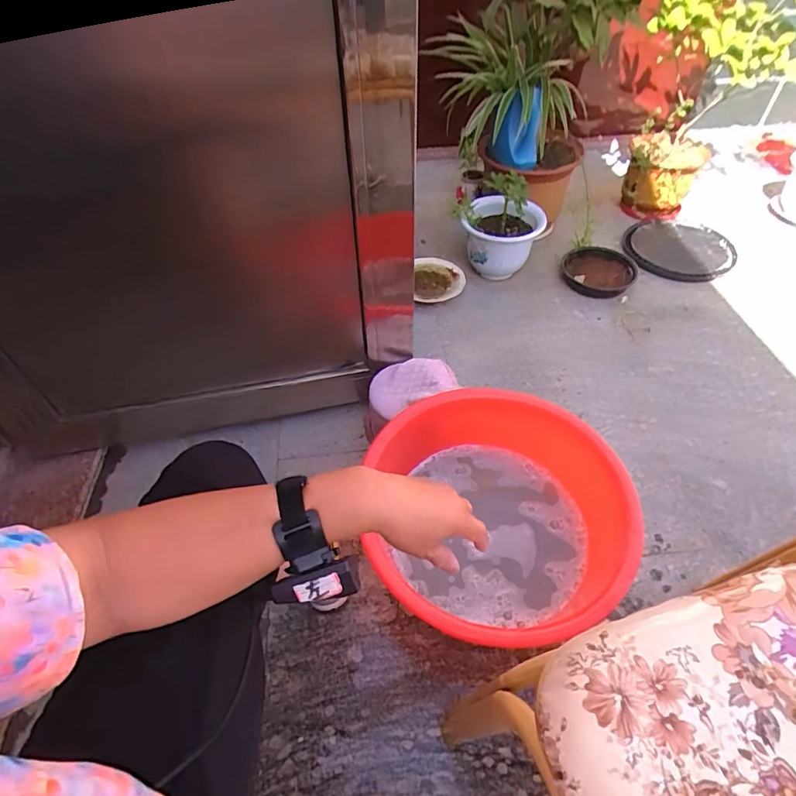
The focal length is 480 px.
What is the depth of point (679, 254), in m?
1.460
